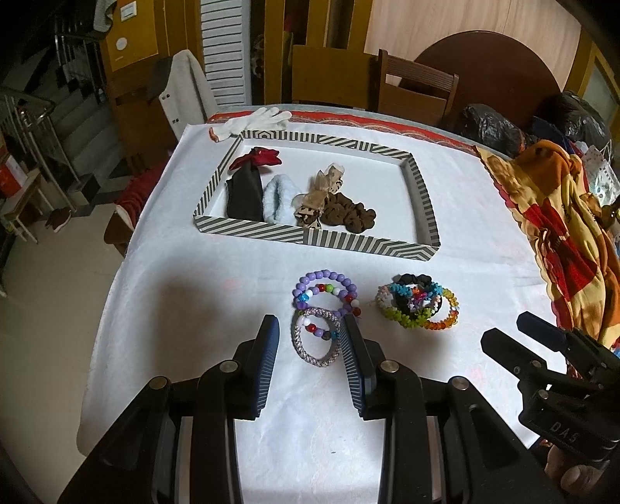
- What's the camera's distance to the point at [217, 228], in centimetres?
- 29.4 cm
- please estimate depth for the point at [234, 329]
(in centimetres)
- 24.5 cm
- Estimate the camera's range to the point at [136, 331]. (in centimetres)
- 22.7 cm
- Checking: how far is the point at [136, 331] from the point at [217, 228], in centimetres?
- 17.3 cm
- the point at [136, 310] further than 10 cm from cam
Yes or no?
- yes
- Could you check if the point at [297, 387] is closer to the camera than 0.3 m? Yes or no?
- yes
